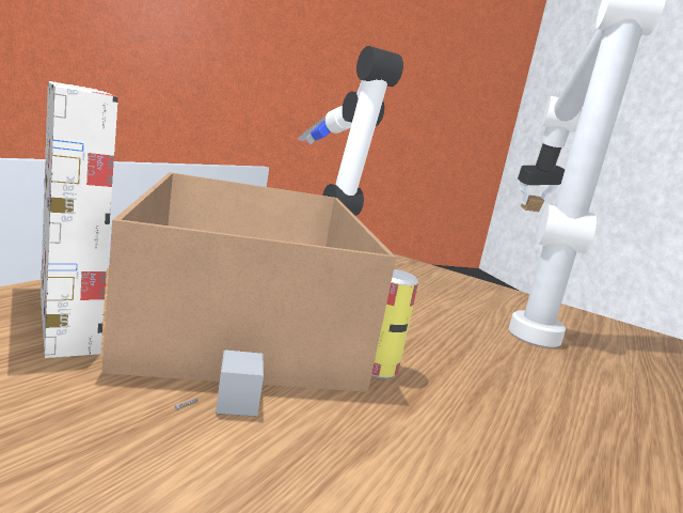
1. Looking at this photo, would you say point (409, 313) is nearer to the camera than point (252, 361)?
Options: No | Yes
No
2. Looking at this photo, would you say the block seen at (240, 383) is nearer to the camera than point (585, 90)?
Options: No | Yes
Yes
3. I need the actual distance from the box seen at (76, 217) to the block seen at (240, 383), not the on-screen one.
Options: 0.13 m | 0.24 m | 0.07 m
0.24 m
